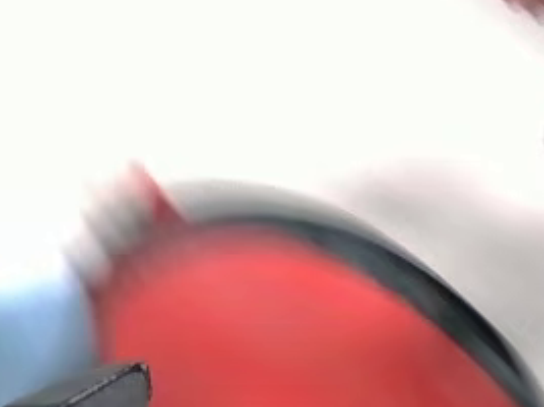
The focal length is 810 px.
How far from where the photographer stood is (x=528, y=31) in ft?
2.191

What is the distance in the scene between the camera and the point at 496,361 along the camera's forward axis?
0.299 meters

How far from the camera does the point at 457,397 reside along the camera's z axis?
0.908 feet

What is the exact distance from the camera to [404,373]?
0.902ft

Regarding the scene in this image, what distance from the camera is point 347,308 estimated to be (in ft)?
0.934

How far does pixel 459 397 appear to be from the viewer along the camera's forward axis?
0.910 feet
